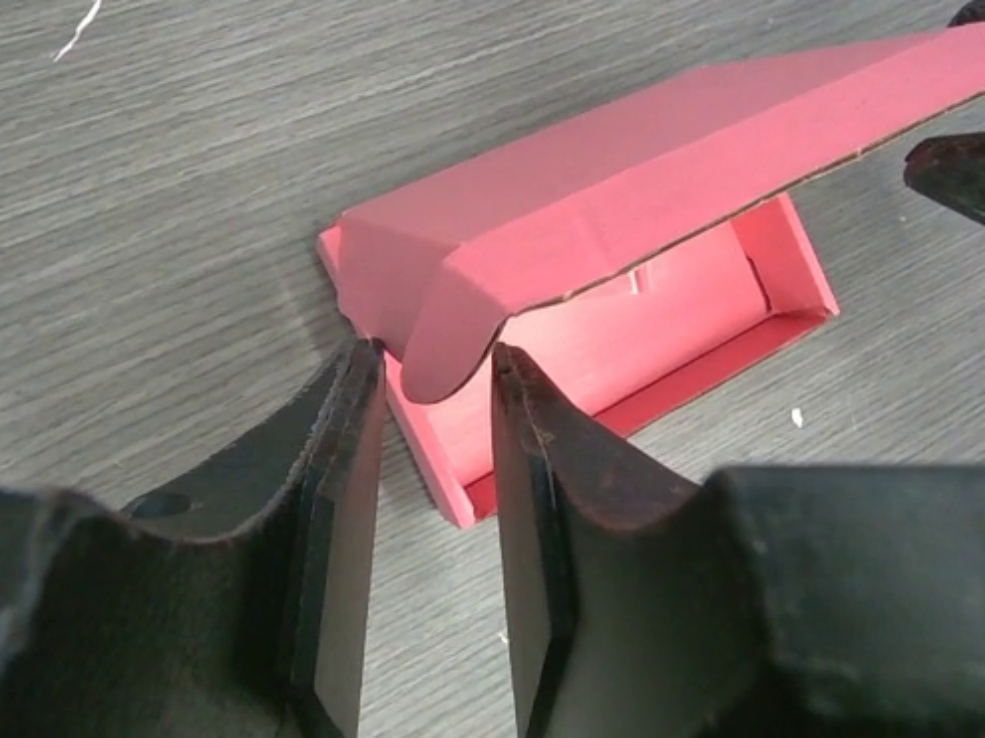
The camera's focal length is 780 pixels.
<question>Hey, the gripper's getting a bit close to the paper box at (625, 243) — which way should it scoot sideways to line up?</question>
<answer>right</answer>
<question>Which sideways direction is away from the lid at (534, 221) for the gripper, left or right?</question>
<answer>left</answer>
